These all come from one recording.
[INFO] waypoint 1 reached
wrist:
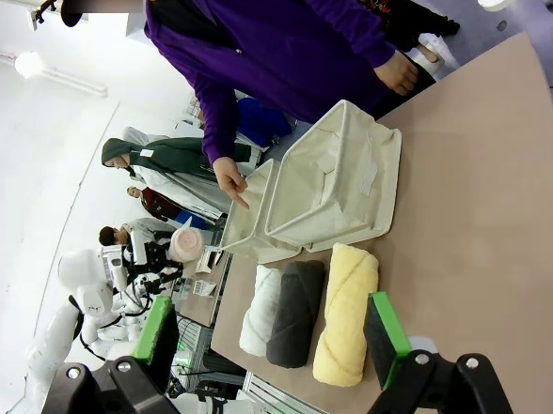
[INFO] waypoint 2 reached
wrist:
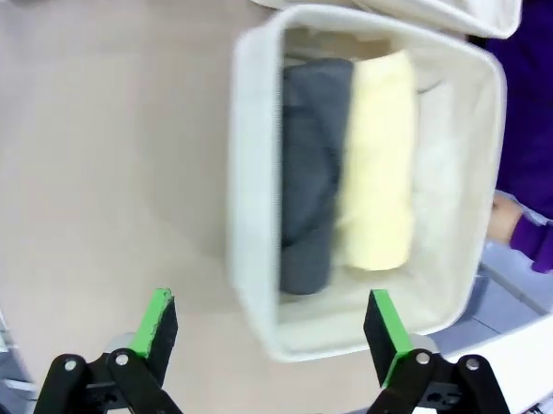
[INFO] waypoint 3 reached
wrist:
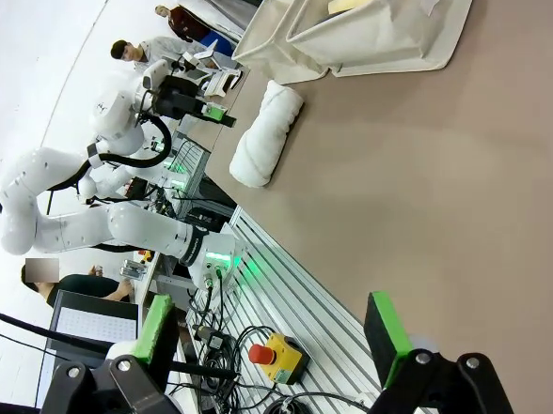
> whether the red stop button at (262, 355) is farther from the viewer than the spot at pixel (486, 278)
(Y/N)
Y
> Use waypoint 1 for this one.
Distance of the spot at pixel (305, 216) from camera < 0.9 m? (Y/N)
Y
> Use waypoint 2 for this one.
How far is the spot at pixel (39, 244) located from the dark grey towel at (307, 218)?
0.28 m
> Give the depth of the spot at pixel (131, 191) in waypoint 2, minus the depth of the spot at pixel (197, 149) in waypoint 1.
-1.76 m
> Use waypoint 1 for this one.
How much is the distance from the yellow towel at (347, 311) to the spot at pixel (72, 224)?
5.61 m
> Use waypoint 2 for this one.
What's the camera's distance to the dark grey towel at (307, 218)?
0.28 m
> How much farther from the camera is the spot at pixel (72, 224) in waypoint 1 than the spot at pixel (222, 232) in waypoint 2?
4.55 m
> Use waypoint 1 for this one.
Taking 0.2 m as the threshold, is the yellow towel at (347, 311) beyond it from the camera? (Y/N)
Y
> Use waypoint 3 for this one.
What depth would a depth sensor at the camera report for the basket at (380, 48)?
0.41 m
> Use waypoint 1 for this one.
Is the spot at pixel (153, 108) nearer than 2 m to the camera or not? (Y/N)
N
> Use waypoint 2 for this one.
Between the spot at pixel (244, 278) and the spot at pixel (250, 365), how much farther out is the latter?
0.10 m
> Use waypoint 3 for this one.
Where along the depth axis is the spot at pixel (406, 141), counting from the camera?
0.40 m
